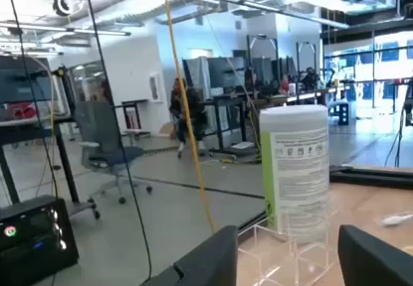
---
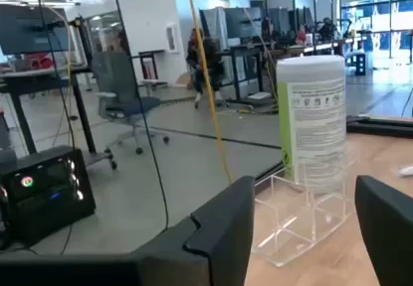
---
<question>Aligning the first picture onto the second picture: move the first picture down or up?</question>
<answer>up</answer>
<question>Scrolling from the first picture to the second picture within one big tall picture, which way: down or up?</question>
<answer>down</answer>
